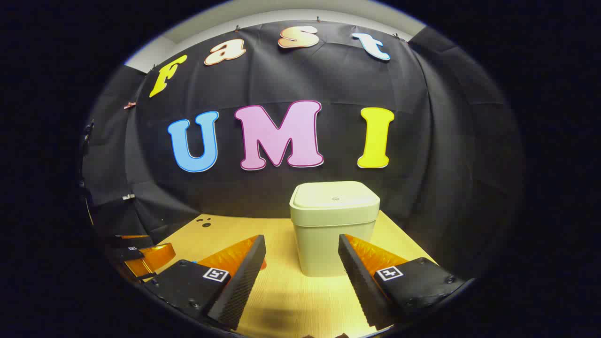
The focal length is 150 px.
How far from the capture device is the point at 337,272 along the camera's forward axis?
12.45 inches

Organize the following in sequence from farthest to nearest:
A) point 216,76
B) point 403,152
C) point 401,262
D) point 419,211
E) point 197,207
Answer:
point 197,207
point 419,211
point 403,152
point 216,76
point 401,262

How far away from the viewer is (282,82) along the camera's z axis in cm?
50.6

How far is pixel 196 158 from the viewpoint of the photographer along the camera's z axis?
0.59 meters

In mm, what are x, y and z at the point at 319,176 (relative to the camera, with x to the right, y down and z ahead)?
(80, 11, 652)

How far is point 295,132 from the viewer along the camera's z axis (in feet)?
1.89

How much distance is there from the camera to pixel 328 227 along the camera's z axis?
0.28 metres

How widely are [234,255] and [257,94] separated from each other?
2.046ft

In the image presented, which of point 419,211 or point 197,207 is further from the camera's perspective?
point 197,207

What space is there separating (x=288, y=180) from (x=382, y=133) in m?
0.48

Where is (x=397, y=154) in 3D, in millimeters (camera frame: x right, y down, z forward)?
(455, -105, 599)

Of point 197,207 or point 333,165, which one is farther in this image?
point 197,207

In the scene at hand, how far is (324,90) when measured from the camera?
1.695 feet

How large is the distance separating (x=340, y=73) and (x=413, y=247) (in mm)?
816

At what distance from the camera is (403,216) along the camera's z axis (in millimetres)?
722

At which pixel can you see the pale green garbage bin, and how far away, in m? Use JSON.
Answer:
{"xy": [334, 225], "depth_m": 0.281}

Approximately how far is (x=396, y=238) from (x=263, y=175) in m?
0.64

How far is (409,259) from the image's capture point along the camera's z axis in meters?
0.31
